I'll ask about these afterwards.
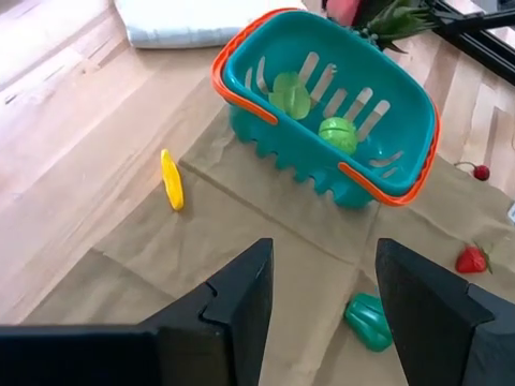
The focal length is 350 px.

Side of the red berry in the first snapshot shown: right.
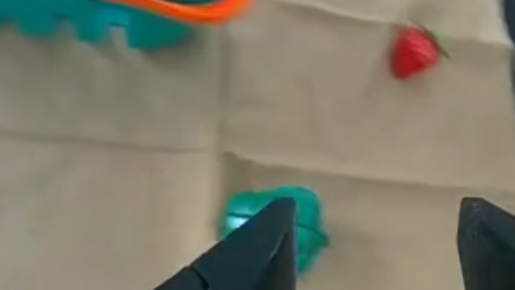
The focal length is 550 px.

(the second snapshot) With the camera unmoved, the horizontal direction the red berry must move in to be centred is left.
